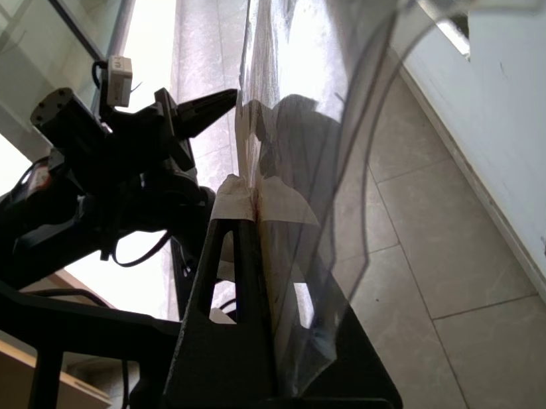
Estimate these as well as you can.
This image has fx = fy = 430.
Input: Point 182,124: less than 40 inches from camera? Answer yes or no.
Output: Yes.
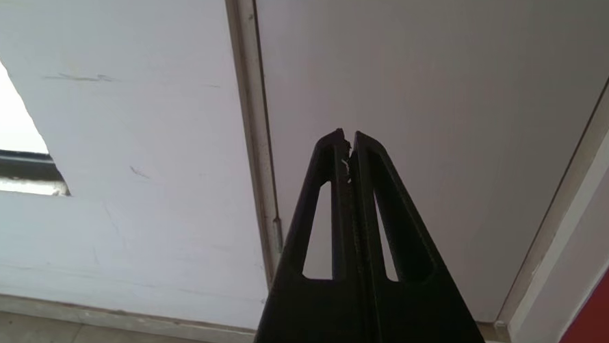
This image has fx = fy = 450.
Input: Point 421,69: less than 12 inches from camera? Answer yes or no.
Output: No.
